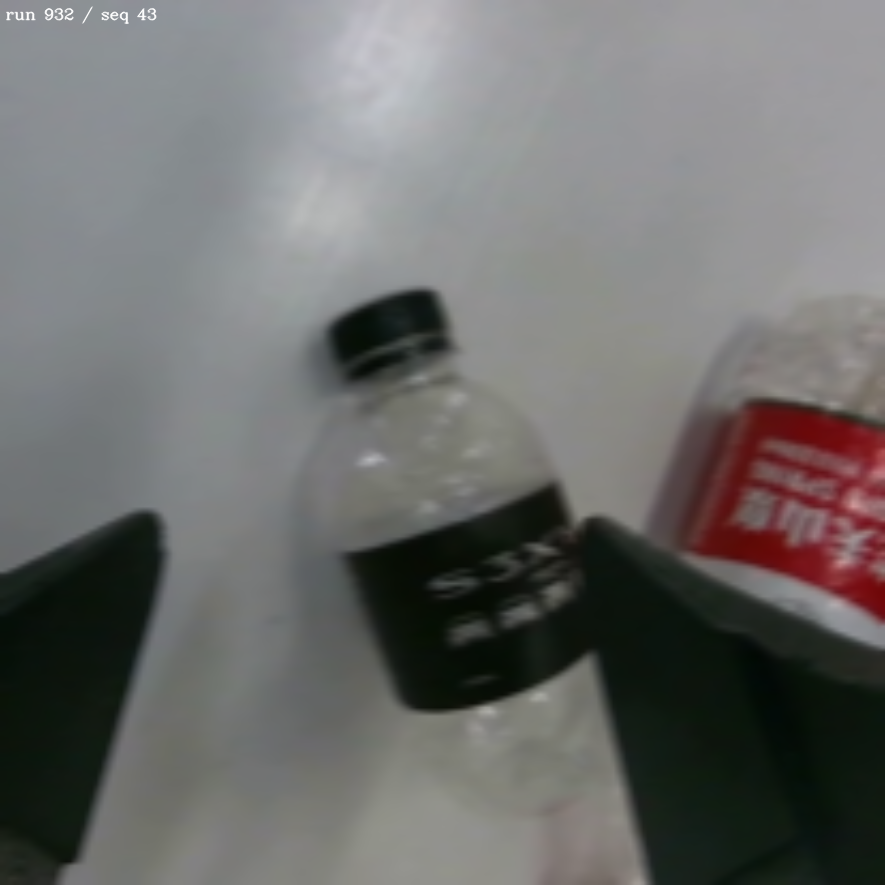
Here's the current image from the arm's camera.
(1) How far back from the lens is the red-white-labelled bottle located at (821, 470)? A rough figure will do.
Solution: 20 centimeters
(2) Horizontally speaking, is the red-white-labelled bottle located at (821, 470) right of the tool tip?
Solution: yes
